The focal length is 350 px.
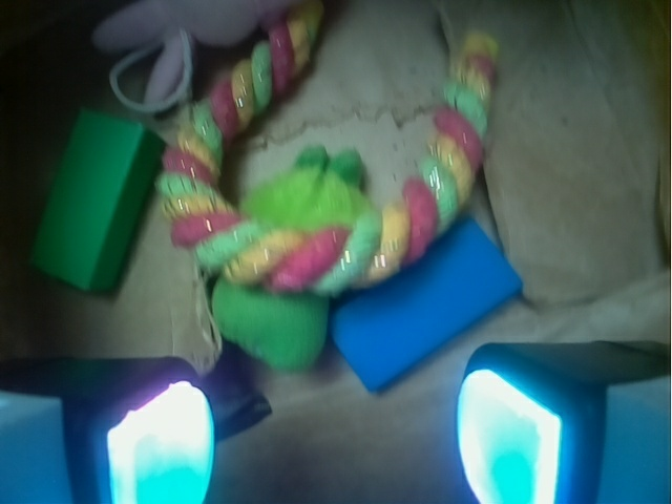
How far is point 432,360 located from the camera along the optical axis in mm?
120

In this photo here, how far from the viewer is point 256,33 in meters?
0.13

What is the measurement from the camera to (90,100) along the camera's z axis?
143 mm

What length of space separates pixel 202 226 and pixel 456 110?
0.09m

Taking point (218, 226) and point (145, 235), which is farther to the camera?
point (145, 235)

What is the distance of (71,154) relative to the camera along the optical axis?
126 mm

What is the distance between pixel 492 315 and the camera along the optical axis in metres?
0.12

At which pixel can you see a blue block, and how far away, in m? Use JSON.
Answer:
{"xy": [425, 305], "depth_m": 0.112}

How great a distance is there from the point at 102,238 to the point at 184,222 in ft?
0.14

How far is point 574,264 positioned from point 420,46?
0.10 m

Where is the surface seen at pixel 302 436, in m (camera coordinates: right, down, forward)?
(-0.006, 0.065, 0.123)

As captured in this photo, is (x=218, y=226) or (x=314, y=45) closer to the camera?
(x=218, y=226)

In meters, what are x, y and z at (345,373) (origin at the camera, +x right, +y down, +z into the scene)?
(0.010, 0.042, 0.123)

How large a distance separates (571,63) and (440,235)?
0.09 metres

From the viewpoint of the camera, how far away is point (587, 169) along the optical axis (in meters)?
0.12

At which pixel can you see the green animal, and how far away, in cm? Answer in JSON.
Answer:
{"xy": [305, 202], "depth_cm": 10.6}

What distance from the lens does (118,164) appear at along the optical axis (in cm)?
12.3

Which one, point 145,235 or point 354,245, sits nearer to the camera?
point 354,245

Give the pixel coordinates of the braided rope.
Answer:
(316, 253)

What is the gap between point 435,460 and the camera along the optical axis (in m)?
0.12
